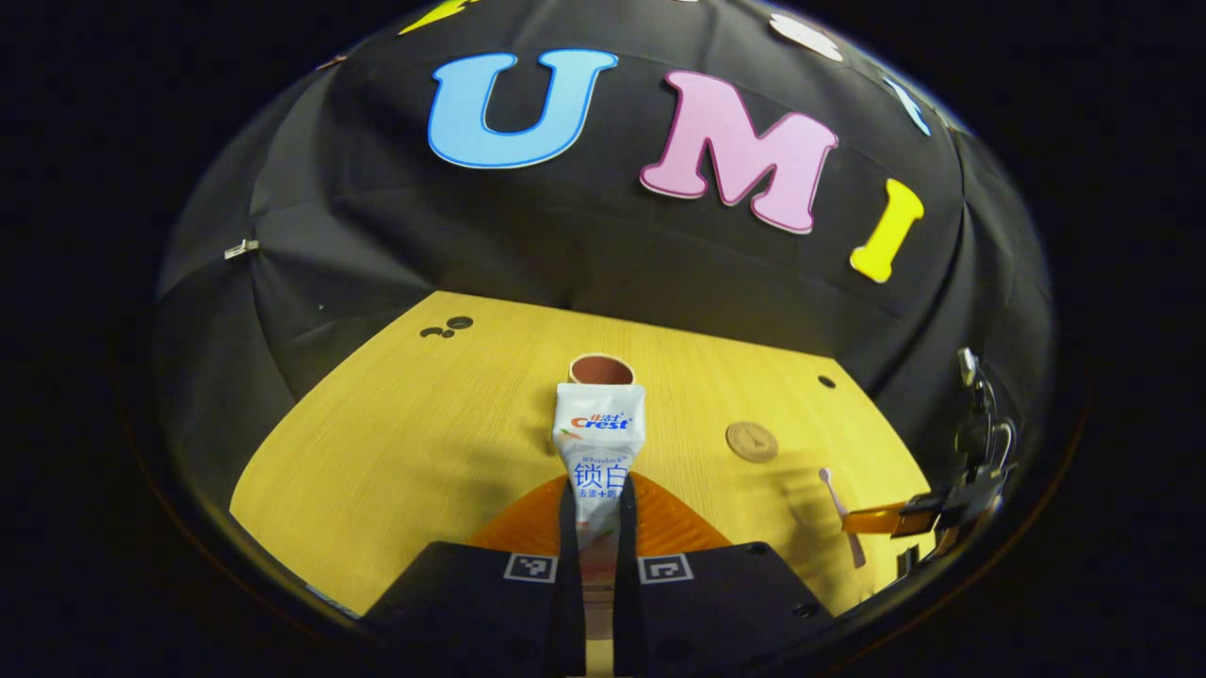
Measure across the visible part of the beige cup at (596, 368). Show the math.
Physical size: about 7.1 cm
Opposite edges: (570, 368), (631, 370)
Size in the image = sqrt((631 - 570)^2 + (370 - 368)^2) = 61 px
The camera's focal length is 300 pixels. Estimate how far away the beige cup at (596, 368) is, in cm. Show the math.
Distance from the camera = focal length * physical size / size in the image = 300 * 7.1 / 61 = 34.9 cm
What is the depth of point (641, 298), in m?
0.600
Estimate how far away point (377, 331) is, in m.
0.592
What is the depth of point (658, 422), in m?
0.398
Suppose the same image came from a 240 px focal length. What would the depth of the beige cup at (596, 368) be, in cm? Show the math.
Distance from the camera = focal length * physical size / size in the image = 240 * 7.1 / 61 = 27.9 cm
